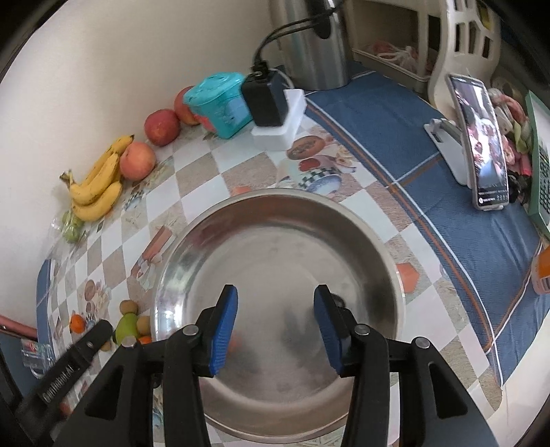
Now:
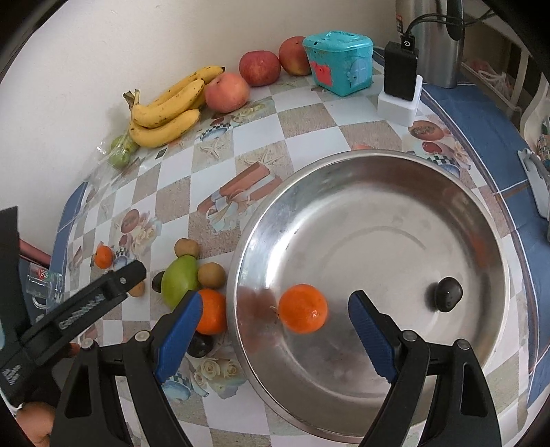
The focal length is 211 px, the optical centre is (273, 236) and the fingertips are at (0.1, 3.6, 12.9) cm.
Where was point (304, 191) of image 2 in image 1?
[190, 247]
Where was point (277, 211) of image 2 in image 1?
[174, 268]
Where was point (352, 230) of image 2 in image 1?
[236, 270]
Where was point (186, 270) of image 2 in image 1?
[129, 325]
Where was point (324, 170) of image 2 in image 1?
[201, 226]
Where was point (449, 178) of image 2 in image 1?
[311, 200]
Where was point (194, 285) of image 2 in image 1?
[136, 335]
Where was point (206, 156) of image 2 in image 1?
[130, 225]
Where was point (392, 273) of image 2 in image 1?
[276, 302]
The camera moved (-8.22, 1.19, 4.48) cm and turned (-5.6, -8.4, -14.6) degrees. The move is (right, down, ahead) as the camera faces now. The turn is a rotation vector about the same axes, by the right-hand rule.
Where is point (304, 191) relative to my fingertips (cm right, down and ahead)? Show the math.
Match in image 1: (190, 247)
Lens distortion: too large to triangulate
Depth: about 17.7 cm
Right of the camera = (x - centre x) * depth / focal length = (304 - 273) * 17.7 / 211 = 2.6 cm
Down from the camera = (y - centre y) * depth / focal length = (191 - 236) * 17.7 / 211 = -3.8 cm
Offset = (right, down, depth) - fingertips = (2.6, -3.8, 17.7) - (0.1, 3.6, 12.9) = (2.5, -7.4, 4.8) cm
Between the fingers? no
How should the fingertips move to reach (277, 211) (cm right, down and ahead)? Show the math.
Match in image 1: (174, 268)
Lens distortion: too large to triangulate
Depth: about 17.5 cm
Right of the camera = (x - centre x) * depth / focal length = (277 - 273) * 17.5 / 211 = 0.3 cm
Down from the camera = (y - centre y) * depth / focal length = (211 - 236) * 17.5 / 211 = -2.1 cm
Offset = (right, down, depth) - fingertips = (0.3, -2.1, 17.5) - (0.1, 3.6, 12.9) = (0.2, -5.7, 4.6) cm
Between the fingers? no
